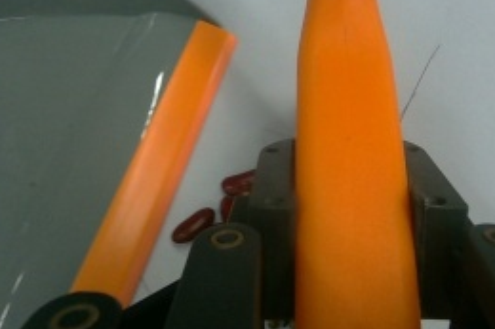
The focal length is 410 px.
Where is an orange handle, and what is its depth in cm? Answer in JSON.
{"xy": [356, 316], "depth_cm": 7.3}
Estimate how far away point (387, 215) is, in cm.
8.2
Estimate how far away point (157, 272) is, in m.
0.13
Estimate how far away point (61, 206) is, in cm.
13.8
